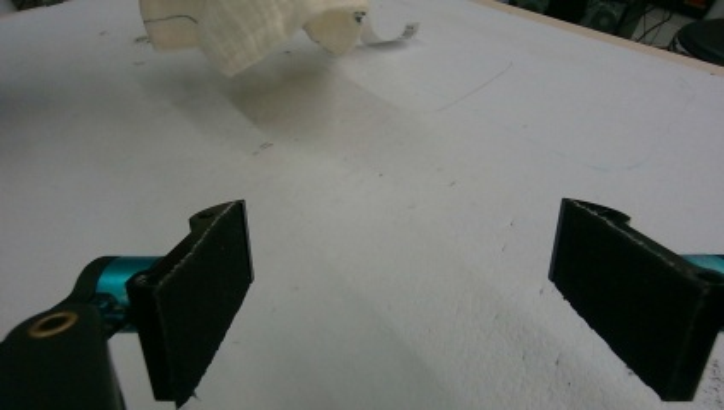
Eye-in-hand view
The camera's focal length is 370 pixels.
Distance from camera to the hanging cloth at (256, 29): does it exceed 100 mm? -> yes
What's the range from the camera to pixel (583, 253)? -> 87 mm
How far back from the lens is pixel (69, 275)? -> 182 mm
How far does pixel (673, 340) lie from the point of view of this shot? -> 66 mm
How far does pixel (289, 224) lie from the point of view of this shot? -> 203 mm
